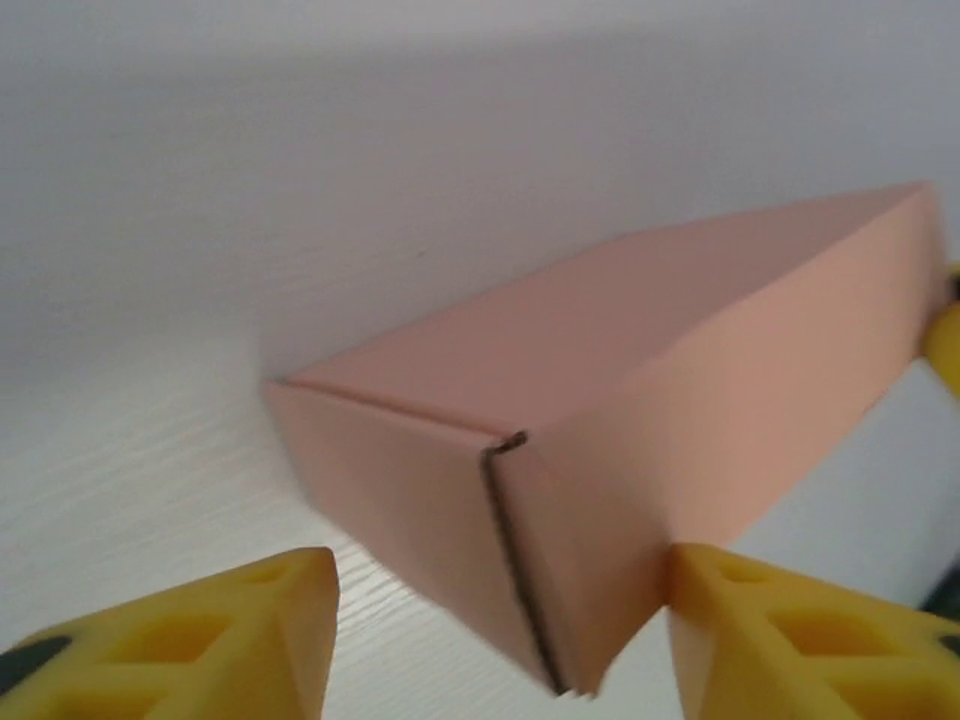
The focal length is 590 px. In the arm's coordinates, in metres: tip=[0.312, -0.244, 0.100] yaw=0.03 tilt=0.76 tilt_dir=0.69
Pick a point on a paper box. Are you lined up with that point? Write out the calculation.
Paper box: at (518, 449)
Going straight down, the gripper lands at: (487, 578)
Offset right in the picture ≈ -0.007 m, ignoring height (the point only appears right of the landing spot because of the viewpoint)
Offset up in the picture ≈ 0.023 m
Picture right, in the arm's axes = (cos(yaw), sin(yaw)) = (cos(0.03), sin(0.03)) = (1.000, 0.030)
Picture up, in the arm's axes = (-sin(yaw), cos(yaw)) = (-0.030, 1.000)
Move = offset right × picture right + offset up × picture up = -0.007 × (1.000, 0.030) + 0.023 × (-0.030, 1.000) = (-0.008, 0.023) m
New position = tip + move = (0.312, -0.244) + (-0.008, 0.023) = (0.304, -0.221) m
Distance to move = √((-0.008)² + 0.023²) = 0.024 m
Lined up (within 0.02 m)? 0.024 ≥ 0.02, so no
